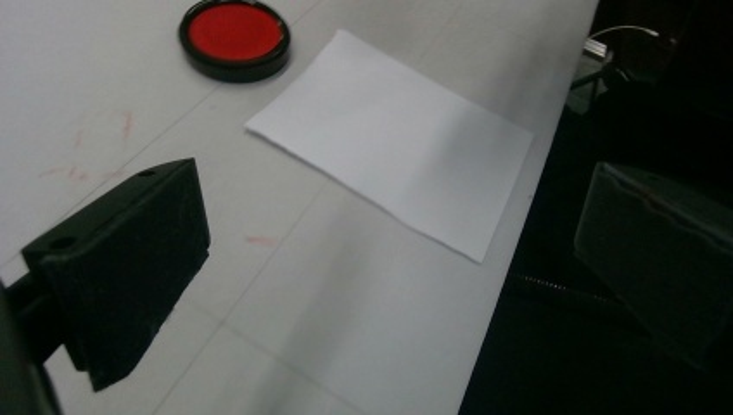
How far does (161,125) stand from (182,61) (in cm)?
5.3

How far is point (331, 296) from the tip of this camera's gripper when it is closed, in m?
0.086

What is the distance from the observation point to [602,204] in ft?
0.239

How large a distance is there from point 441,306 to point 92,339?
0.152 m

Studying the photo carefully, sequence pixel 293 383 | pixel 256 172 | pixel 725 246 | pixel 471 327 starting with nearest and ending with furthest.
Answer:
1. pixel 725 246
2. pixel 293 383
3. pixel 471 327
4. pixel 256 172

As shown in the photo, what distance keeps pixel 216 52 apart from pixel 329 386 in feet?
0.647

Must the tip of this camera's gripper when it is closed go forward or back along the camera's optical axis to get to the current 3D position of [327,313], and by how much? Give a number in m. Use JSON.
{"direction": "forward", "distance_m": 0.065}

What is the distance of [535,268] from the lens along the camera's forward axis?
23.3cm

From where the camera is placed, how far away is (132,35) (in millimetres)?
239

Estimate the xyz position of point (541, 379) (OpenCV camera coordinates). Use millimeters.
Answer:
(89, 87, 190)

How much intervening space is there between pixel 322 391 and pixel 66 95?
0.690 feet

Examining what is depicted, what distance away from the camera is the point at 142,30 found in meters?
0.242

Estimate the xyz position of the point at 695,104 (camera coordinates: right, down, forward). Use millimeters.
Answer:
(273, -86, 309)

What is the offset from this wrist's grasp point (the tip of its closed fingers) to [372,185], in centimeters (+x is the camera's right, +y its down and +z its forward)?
(-0.1, -0.8, 10.3)

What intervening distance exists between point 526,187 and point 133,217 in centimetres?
21.7

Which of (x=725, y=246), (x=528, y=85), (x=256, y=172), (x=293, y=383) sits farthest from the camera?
(x=528, y=85)

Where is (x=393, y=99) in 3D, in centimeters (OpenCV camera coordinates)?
(1.7, -7.1, 24.7)

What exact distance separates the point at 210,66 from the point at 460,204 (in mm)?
168

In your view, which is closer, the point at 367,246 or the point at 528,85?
the point at 367,246

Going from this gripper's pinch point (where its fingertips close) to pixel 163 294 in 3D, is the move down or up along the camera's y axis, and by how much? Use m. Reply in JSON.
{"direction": "down", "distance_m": 0.021}

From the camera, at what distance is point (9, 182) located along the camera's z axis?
178 mm

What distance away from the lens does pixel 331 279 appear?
181 mm

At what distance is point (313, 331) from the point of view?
0.168 meters

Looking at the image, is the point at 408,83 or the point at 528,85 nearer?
the point at 408,83

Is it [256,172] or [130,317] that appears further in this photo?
[256,172]

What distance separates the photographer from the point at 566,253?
9.38 inches

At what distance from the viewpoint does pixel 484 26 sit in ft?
1.005
